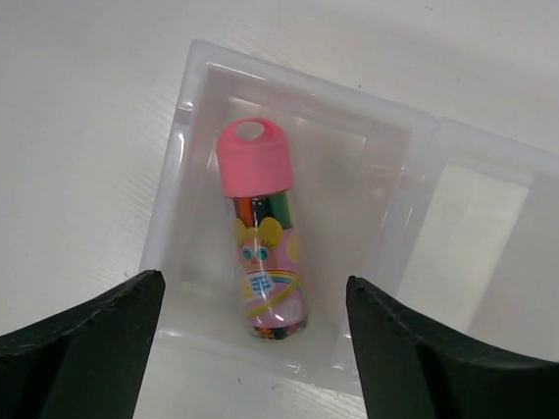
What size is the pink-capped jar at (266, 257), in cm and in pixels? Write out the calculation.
Actual size: about 13.3 cm
Endpoints: (249, 118), (277, 338)
Size in the image = sqrt((277 - 249)^2 + (338 - 118)^2) = 222 px
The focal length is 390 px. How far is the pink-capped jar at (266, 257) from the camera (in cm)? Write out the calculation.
Distance from the camera = focal length * actual size / size in the image = 390 * 13.3 / 222 = 23.4 cm
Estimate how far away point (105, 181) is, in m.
0.261
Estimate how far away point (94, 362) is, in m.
0.093
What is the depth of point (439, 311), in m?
0.282
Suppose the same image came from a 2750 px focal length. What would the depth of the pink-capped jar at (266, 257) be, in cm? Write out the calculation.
Distance from the camera = focal length * actual size / size in the image = 2750 * 13.3 / 222 = 164.8 cm
